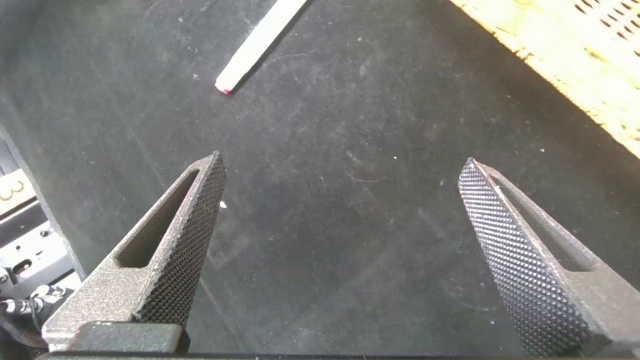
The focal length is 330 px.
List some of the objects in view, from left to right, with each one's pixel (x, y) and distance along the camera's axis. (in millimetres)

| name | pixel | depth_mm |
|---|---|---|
| white marker | [280, 15] | 303 |
| yellow perforated basket | [589, 50] | 177 |

